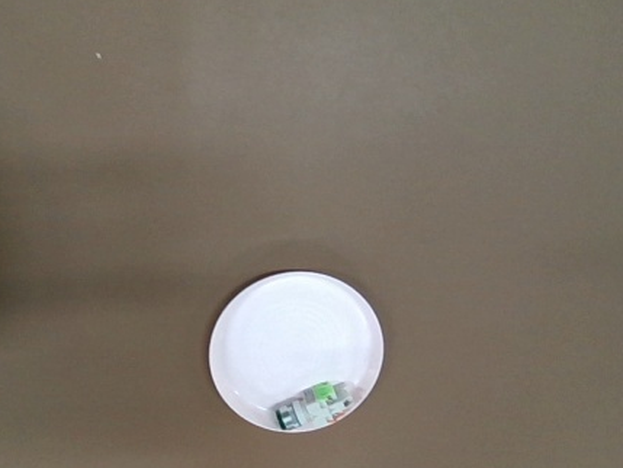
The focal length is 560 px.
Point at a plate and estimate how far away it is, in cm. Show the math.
Pixel: (298, 330)
Opposite edges: (209, 352), (382, 352)
Apparent size = 382 - 209 = 173 px
Actual size ≈ 18.4 cm
Depth = focal length × actual size / apparent size = 560 × 18.4 / 173 = 59.6 cm
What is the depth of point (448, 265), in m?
0.589
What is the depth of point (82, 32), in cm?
50.5
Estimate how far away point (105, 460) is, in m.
0.640
